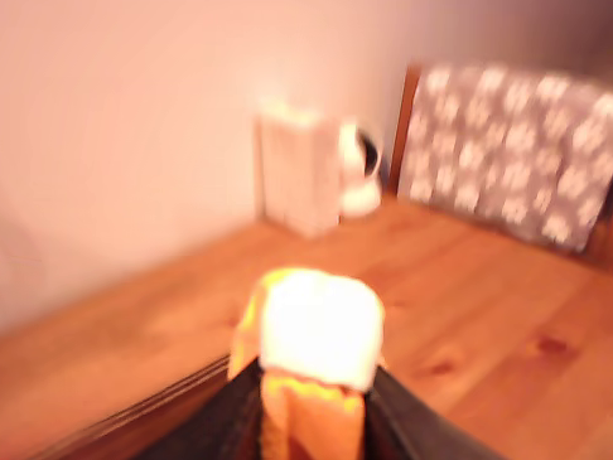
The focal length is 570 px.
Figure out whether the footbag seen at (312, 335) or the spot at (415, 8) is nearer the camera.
The footbag seen at (312, 335)
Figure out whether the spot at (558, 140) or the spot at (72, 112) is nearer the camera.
The spot at (72, 112)
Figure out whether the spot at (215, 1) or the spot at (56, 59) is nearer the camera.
The spot at (56, 59)
